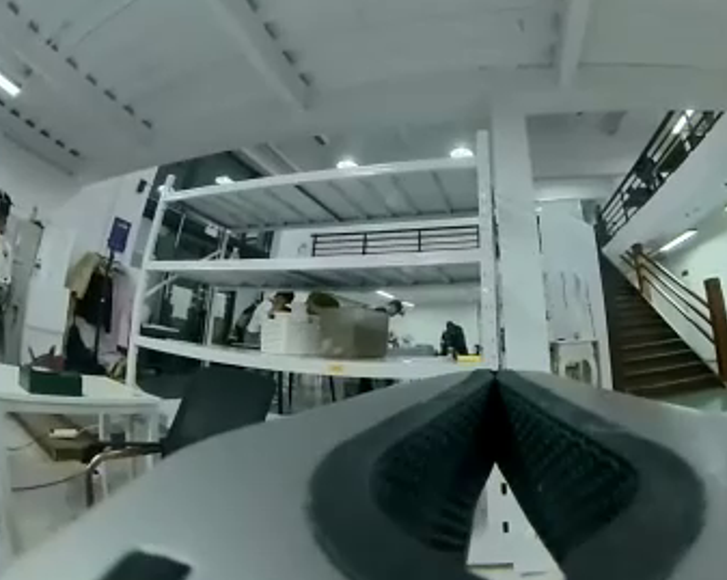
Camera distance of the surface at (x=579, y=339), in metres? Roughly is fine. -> Close to 2.97 metres.
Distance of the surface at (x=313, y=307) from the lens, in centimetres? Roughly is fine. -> Close to 183 centimetres.
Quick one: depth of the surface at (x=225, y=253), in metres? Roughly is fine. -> The surface at (x=225, y=253) sits about 2.38 metres away.
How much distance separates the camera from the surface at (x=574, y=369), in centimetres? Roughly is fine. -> Somewhere near 294 centimetres.
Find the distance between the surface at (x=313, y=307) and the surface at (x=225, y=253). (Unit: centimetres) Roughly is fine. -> approx 95 centimetres
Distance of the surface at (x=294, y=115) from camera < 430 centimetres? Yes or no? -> Yes
